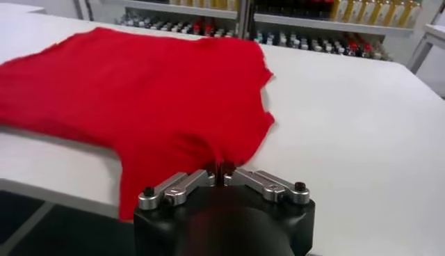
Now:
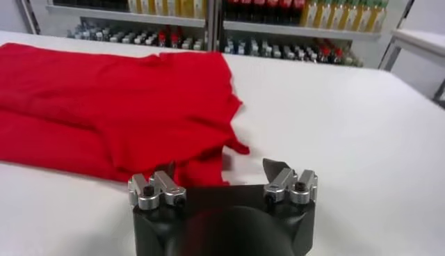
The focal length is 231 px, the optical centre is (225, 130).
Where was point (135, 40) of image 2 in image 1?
[173, 29]
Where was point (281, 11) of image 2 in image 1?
[311, 5]
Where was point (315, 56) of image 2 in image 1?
[342, 50]
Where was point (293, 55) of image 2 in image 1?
[320, 48]
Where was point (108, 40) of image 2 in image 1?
[149, 28]
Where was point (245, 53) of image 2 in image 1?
[273, 44]
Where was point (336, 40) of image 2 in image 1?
[366, 35]
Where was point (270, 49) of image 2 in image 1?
[297, 42]
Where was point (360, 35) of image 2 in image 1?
[391, 30]
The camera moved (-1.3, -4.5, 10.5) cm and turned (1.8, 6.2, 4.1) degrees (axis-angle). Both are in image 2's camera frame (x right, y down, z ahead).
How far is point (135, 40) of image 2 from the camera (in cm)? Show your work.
Match in image 1: (173, 29)
Lens distortion: small
Without the rotation = (173, 29) rotated by (-1.8, -6.2, -4.1) degrees = (140, 39)
Disparity in x = 140 − 135 = 5 px, too small to triangulate
Depth by eye ≈ 136.8 cm
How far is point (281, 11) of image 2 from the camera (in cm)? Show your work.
Match in image 1: (311, 5)
Lens distortion: small
Without the rotation = (311, 5) rotated by (-1.8, -6.2, -4.1) degrees = (274, 13)
Disparity in x = 274 − 281 = -7 px, too small to triangulate
Depth by eye ≈ 125.9 cm
